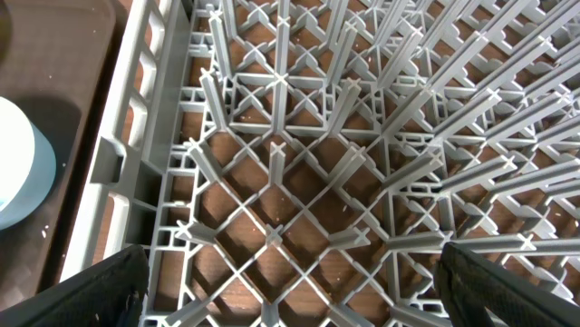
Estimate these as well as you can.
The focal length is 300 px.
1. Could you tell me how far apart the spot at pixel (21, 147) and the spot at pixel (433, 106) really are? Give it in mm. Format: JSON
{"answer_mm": 365}
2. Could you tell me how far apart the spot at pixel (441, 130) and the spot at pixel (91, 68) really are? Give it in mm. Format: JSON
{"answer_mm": 358}
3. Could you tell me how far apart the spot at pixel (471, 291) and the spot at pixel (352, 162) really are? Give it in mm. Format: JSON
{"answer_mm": 126}
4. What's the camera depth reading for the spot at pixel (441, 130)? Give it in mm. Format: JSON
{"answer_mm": 279}
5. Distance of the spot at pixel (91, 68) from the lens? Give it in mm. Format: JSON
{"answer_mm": 302}
